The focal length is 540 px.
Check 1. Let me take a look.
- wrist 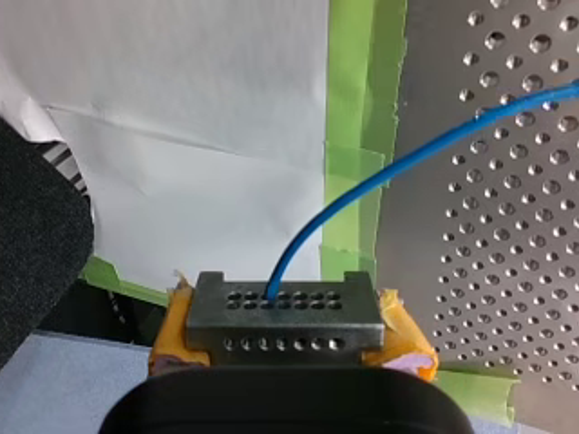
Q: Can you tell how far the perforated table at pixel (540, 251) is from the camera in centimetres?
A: 33.4
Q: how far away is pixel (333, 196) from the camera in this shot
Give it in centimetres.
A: 37.1
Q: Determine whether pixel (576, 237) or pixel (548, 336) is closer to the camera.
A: pixel (576, 237)
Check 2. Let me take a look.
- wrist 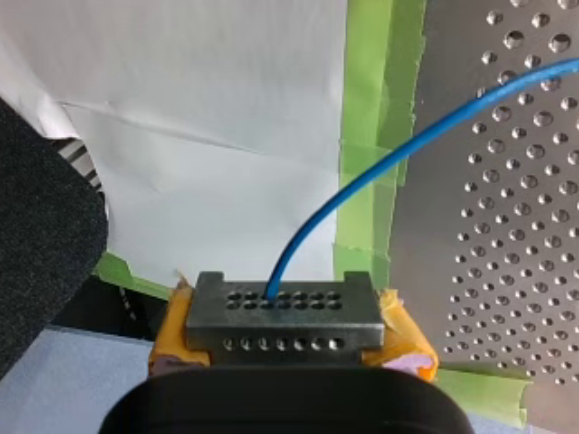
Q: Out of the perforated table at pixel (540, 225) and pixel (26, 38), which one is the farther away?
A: pixel (26, 38)
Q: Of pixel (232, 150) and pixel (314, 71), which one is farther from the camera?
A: pixel (232, 150)
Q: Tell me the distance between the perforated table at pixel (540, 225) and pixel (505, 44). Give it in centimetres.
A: 11.6
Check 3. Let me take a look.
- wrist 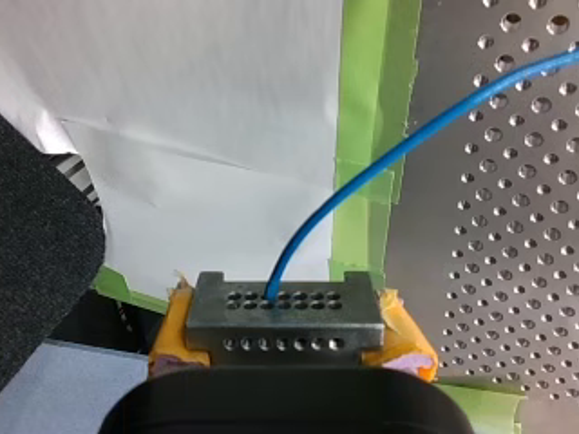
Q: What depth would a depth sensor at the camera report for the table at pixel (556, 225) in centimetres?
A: 31.6
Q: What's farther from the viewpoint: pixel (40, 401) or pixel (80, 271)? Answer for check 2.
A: pixel (40, 401)
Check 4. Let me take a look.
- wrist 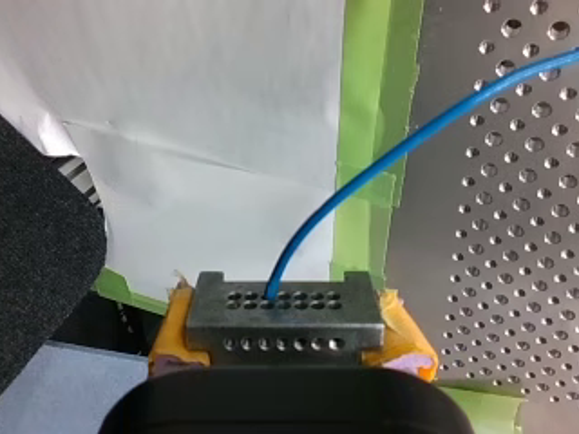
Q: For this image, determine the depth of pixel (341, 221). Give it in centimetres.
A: 38.2
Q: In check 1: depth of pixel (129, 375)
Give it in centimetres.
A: 54.4
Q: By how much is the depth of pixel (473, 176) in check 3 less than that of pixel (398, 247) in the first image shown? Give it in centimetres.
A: 5.4
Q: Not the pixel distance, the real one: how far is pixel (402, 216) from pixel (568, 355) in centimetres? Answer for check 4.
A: 14.9
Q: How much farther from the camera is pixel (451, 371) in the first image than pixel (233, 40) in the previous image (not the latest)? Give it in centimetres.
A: 10.6
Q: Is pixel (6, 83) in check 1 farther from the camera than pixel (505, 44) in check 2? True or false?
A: true
